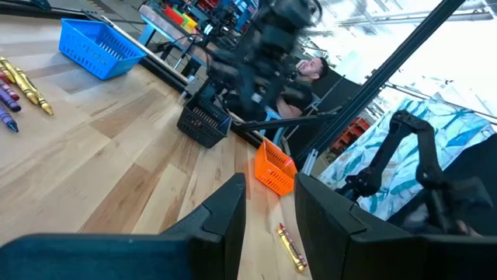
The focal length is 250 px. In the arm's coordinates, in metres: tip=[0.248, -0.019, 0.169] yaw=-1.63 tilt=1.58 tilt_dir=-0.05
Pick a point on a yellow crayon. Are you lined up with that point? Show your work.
Yellow crayon: at (21, 82)
Spot straight below the gripper: below the picture
Gap right in the picture ≈ -0.258 m
Gap up in the picture ≈ 0.234 m
Picture right, in the arm's axes = (cos(yaw), sin(yaw)) = (cos(-1.63), sin(-1.63)) = (-0.059, -0.998)
Picture up, in the arm's axes = (-sin(yaw), cos(yaw)) = (0.998, -0.059)
Move = gap right · picture right + gap up · picture up = -0.258 · (-0.059, -0.998) + 0.234 · (0.998, -0.059) = (0.249, 0.244) m
New position = tip + move = (0.248, -0.019) + (0.249, 0.244) = (0.497, 0.225) m
Distance to move = √(0.249² + 0.244²) = 0.349 m
Lined up (within 0.02 m)? 0.349 ≥ 0.02, so no
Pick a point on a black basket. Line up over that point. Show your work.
Black basket: at (204, 123)
Spot straight below the gripper: below the picture
Gap right in the picture ≈ -0.036 m
Gap up in the picture ≈ 0.414 m
Picture right, in the arm's axes = (cos(yaw), sin(yaw)) = (cos(-1.63), sin(-1.63)) = (-0.059, -0.998)
Picture up, in the arm's axes = (-sin(yaw), cos(yaw)) = (0.998, -0.059)
Move = gap right · picture right + gap up · picture up = -0.036 · (-0.059, -0.998) + 0.414 · (0.998, -0.059) = (0.415, 0.012) m
New position = tip + move = (0.248, -0.019) + (0.415, 0.012) = (0.663, -0.007) m
Distance to move = √(0.415² + 0.012²) = 0.415 m
Lined up before the move (within 0.02 m)? 0.415 ≥ 0.02, so no
